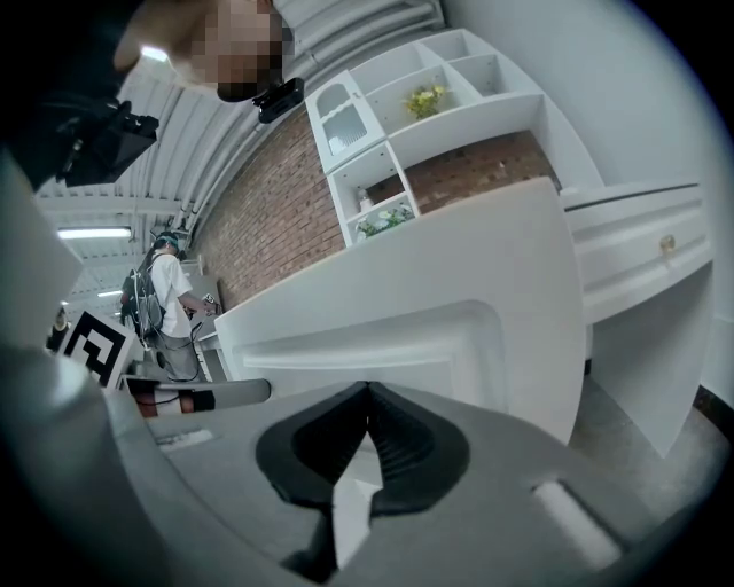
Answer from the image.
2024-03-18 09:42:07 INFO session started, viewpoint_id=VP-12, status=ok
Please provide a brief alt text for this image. Wide-angle gripper view of white shelving and furniture in a room with a brick-patterned wall.
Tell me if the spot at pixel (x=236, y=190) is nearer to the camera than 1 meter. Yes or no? no
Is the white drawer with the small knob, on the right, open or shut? It appears shut.
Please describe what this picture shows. A fisheye view past a gripper with dark jaws shows white furniture with shelves and a drawer, a brick-patterned wall, and people in a room with a white ribbed ceiling.
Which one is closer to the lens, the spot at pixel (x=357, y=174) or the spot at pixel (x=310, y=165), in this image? The nearer one is the spot at pixel (x=357, y=174).
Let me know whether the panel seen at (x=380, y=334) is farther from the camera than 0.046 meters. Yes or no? yes
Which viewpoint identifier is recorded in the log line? VP-12
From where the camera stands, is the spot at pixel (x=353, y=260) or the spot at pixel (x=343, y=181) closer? The spot at pixel (x=353, y=260), I think.
